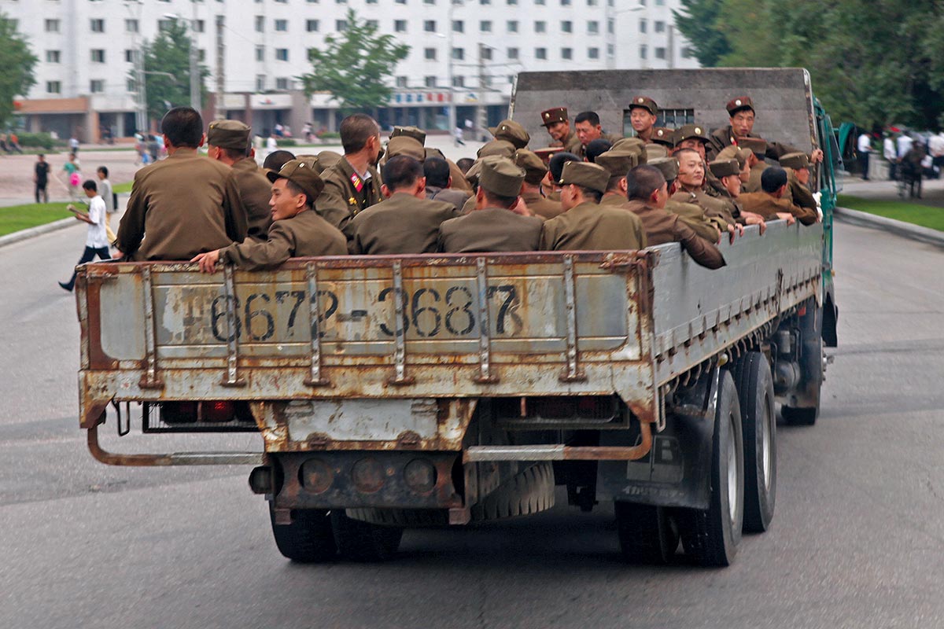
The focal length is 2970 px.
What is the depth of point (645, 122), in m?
23.484
